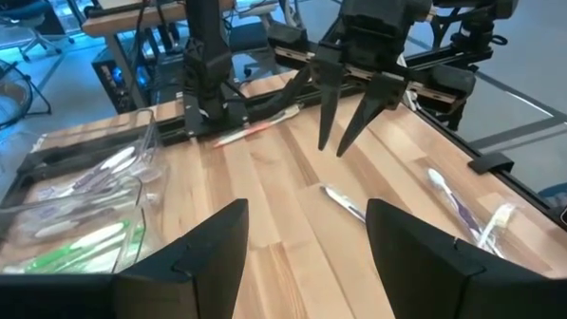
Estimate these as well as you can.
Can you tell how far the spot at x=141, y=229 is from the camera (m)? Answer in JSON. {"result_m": 0.41}
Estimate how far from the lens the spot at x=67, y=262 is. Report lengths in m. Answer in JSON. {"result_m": 0.37}
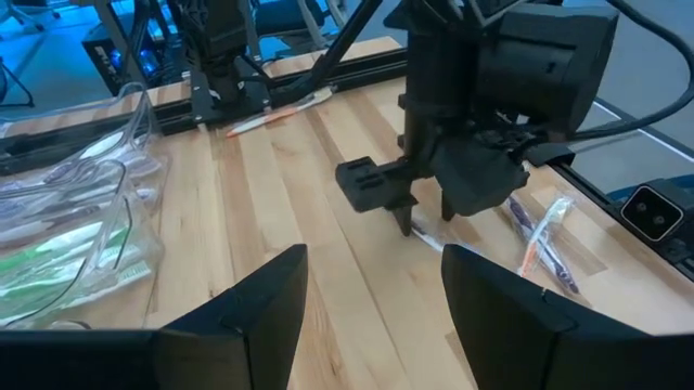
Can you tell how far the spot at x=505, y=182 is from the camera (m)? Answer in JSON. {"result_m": 0.27}
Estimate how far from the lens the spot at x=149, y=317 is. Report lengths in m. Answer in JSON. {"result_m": 0.34}
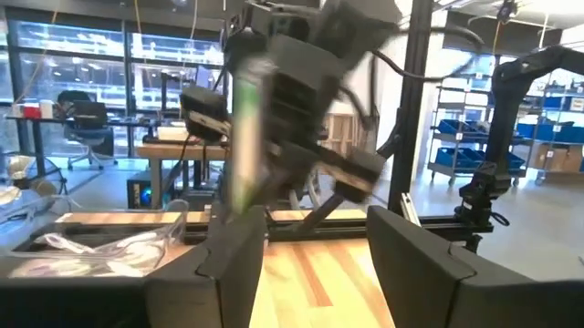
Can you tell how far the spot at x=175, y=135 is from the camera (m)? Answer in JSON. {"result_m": 1.99}
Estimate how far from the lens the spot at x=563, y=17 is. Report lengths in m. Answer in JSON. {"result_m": 4.43}
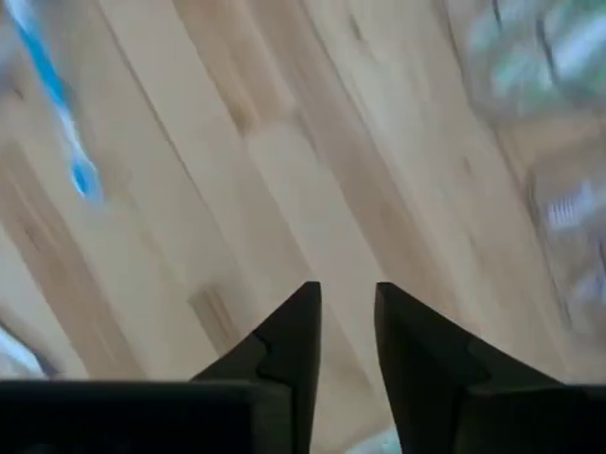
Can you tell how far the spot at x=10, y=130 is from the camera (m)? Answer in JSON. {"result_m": 0.28}
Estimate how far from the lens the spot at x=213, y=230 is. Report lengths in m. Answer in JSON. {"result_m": 0.29}
